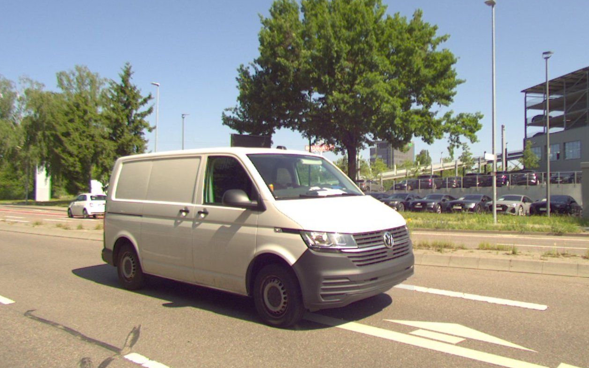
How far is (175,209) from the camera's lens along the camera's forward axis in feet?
19.8

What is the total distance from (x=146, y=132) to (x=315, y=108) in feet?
76.4

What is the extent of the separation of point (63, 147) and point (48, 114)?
15.1 ft

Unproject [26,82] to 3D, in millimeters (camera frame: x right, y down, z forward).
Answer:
(-40135, -14925, 75090)

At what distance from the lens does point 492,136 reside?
20839 mm

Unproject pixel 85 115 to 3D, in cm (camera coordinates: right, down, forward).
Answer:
(-2209, -716, 5249)

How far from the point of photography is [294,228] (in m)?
5.60

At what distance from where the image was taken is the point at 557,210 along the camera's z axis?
22.7 meters

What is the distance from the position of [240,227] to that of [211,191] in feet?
2.64

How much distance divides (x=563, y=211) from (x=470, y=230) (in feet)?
26.9

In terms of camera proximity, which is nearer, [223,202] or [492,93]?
[223,202]

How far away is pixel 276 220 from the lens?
547 centimetres

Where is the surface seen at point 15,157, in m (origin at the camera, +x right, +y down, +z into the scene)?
(-40.30, -3.79, 72.85)

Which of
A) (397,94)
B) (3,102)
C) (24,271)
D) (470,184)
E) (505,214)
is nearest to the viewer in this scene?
(24,271)

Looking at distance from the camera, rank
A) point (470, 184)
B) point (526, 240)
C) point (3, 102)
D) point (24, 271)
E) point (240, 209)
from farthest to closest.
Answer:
point (3, 102) > point (470, 184) > point (526, 240) > point (24, 271) > point (240, 209)

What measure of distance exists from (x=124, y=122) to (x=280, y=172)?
42496 millimetres

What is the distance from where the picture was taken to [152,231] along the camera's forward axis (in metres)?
6.33

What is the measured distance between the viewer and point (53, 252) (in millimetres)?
11424

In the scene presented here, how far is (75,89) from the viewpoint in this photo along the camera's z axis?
59.4 metres

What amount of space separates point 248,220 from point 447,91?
70.6 ft

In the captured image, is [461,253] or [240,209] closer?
[240,209]

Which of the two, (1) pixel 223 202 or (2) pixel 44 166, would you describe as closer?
(1) pixel 223 202

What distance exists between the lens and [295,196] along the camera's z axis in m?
6.38
